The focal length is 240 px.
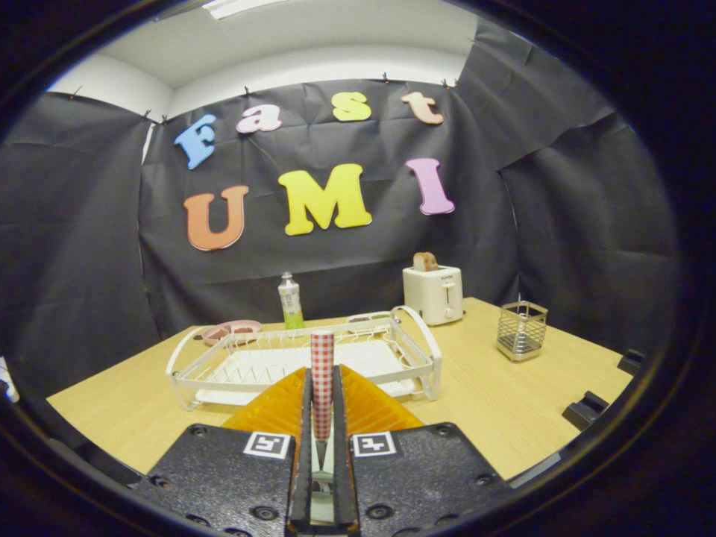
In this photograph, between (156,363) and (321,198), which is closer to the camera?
(156,363)

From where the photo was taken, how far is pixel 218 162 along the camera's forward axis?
2.901 feet

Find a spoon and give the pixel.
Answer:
(321, 349)

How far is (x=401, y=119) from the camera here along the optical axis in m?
0.97

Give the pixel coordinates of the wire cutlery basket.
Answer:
[521,330]

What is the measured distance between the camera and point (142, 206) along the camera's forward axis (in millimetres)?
797

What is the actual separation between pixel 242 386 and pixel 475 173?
49.33 inches

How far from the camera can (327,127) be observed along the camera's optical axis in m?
0.94

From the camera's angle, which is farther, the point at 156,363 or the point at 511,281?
the point at 511,281

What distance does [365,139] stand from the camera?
0.96 meters

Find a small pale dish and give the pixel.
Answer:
(362, 322)

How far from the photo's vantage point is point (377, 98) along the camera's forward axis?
3.178ft

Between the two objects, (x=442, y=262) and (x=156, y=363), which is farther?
(x=442, y=262)

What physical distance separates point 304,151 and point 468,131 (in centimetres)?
88.4

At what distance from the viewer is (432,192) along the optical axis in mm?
976

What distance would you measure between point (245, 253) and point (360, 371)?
2.425 feet

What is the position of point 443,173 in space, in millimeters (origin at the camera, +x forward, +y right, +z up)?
(977, 407, 497)

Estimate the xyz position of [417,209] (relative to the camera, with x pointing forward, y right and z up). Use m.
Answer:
(0.971, 0.256, 0.286)

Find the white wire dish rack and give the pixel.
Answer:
(199,365)

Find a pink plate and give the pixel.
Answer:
(230,330)

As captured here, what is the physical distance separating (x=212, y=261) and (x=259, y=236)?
0.24 meters

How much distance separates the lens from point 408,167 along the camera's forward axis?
0.97 metres

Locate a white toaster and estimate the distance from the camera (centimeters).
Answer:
[434,293], 63.0 centimeters
